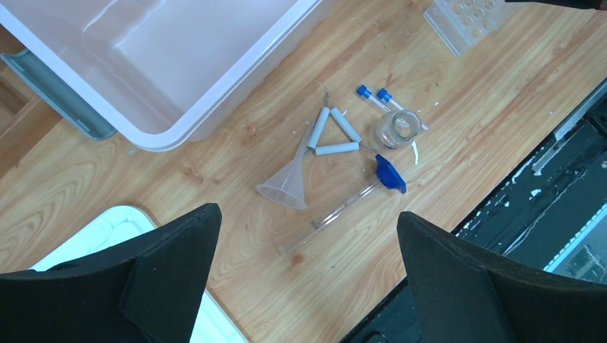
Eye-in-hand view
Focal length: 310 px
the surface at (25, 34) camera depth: 0.239 m.
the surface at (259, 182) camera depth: 0.393 m.
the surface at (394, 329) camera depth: 0.398 m.
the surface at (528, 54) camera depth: 0.423 m.
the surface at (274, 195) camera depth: 0.384 m.
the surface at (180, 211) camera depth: 0.385 m.
